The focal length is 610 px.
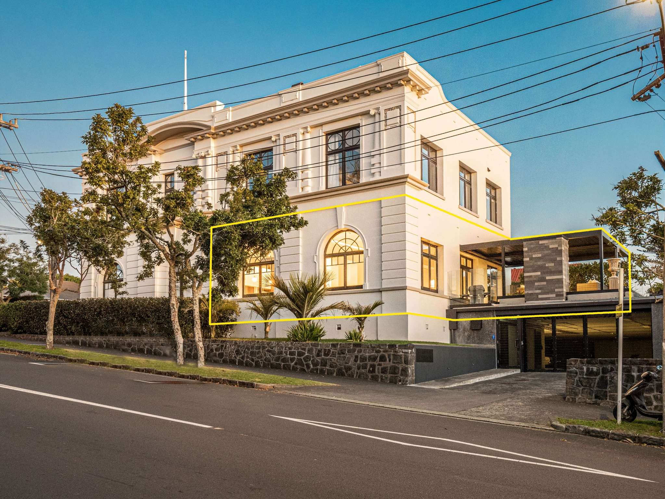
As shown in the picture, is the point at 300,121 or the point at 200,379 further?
the point at 300,121

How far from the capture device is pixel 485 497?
6473 millimetres

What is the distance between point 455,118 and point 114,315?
18441mm

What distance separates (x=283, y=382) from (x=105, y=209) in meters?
9.94

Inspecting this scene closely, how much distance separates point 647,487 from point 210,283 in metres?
15.3

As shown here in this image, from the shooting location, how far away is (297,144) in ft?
93.0

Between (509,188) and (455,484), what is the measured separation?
30716mm

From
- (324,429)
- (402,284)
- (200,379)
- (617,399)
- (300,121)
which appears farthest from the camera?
(300,121)

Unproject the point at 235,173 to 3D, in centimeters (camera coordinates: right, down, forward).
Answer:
(-317, -249, 2000)

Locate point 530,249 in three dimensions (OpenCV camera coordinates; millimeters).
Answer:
(8204, 20, 25219)

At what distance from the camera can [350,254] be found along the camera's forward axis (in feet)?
86.3

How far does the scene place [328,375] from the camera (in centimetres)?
2019

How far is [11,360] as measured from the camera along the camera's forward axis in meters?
19.0

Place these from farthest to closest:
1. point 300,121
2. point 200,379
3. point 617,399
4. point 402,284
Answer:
point 300,121, point 402,284, point 200,379, point 617,399

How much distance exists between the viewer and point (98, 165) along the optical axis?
727 inches

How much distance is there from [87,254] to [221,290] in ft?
20.0

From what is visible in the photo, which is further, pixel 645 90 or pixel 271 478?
pixel 645 90

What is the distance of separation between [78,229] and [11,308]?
13.4 metres

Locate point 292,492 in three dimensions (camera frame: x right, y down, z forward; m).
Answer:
(-0.40, 2.48, 6.23)

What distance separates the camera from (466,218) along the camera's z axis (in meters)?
30.1

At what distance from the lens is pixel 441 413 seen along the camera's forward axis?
537 inches

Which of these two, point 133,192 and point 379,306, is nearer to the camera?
point 133,192

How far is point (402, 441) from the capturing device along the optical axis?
941 cm
